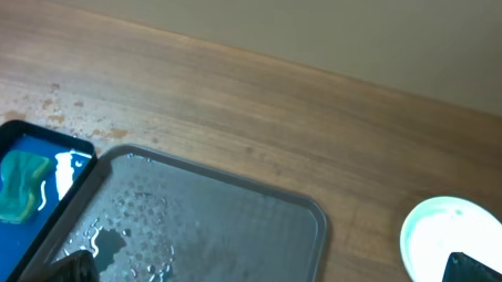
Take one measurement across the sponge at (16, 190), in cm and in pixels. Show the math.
True size ≈ 11.4 cm
Edge pixels: (2, 220), (34, 153)
Size in the image = √((34 - 2)² + (220 - 153)²) = 74 px
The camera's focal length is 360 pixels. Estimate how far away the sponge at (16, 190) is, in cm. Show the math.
Depth = focal length · true size / size in the image = 360 · 11.4 / 74 = 55.5 cm
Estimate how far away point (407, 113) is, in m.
0.744
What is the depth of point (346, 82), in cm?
78.4
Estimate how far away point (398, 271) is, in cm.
55.4
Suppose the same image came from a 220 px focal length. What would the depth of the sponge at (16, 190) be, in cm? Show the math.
Depth = focal length · true size / size in the image = 220 · 11.4 / 74 = 33.9 cm
